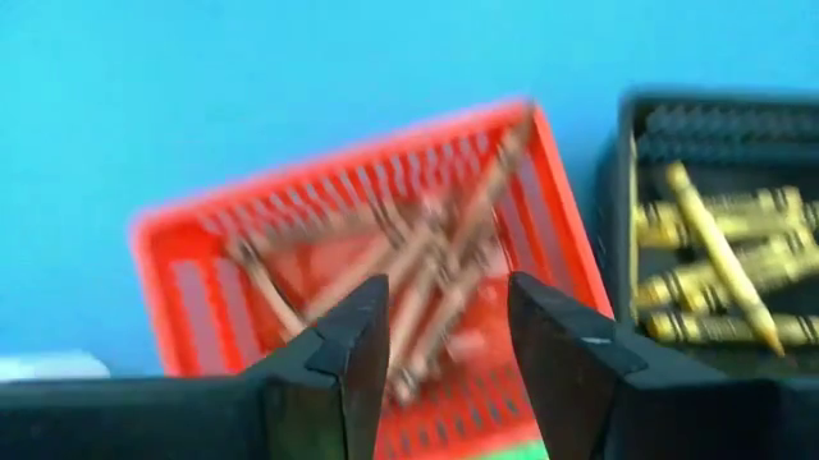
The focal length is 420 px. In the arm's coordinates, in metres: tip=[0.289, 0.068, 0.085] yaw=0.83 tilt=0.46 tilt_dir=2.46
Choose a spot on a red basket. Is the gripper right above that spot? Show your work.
Red basket: pixel (181, 243)
Spot straight below the gripper: (435, 289)
Error right in the image ≈ -0.100 m
Error up in the image ≈ 0.019 m
Image right, in the arm's axes = (cos(yaw), sin(yaw)) = (cos(0.83), sin(0.83)) = (0.675, 0.738)
Image up, in the arm's axes = (-sin(yaw), cos(yaw)) = (-0.738, 0.675)
Move = error right * image right + error up * image up = -0.100 * (0.675, 0.738) + 0.019 * (-0.738, 0.675) = (-0.082, -0.061) m
Goal = tip + move = (0.289, 0.068) + (-0.082, -0.061) = (0.207, 0.007) m
Distance to move = sqrt((-0.082)^2 + (-0.061)^2) = 0.102 m
Lined up (within 0.02 m)? 0.102 >= 0.02, so no
